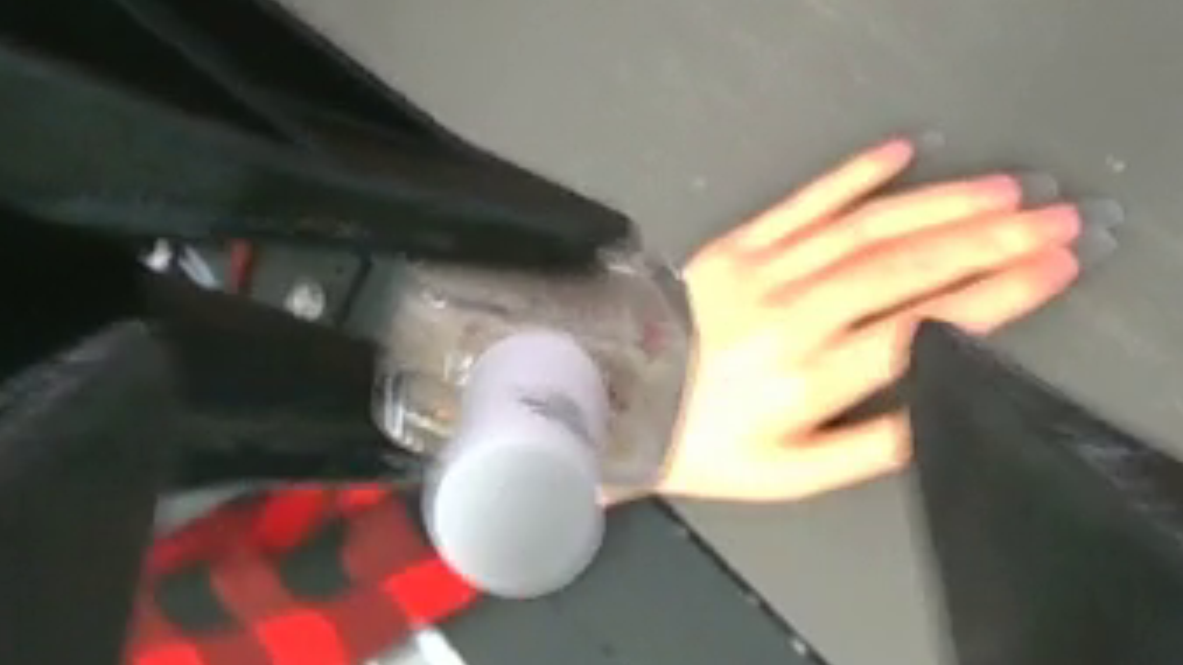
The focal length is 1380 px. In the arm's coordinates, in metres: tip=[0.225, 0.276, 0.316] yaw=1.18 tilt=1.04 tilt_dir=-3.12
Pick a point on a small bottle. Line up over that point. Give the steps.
Small bottle: pixel (540, 383)
Where the gripper would land: (539, 351)
Gap right in the picture ~ 0.008 m
Gap up in the picture ~ -0.002 m
Picture right, in the arm's axes = (cos(yaw), sin(yaw)) = (cos(1.18), sin(1.18)) = (0.381, 0.925)
Picture up, in the arm's axes = (-sin(yaw), cos(yaw)) = (-0.925, 0.381)
Move = gap right * picture right + gap up * picture up = 0.008 * (0.381, 0.925) + (-0.002) * (-0.925, 0.381) = (0.005, 0.007) m
New position = tip + move = (0.225, 0.276) + (0.005, 0.007) = (0.230, 0.283) m
Length of the move = sqrt(0.005**2 + 0.007**2) = 0.009 m
Lined up before moving (within 0.02 m)? 0.009 < 0.02, so yes
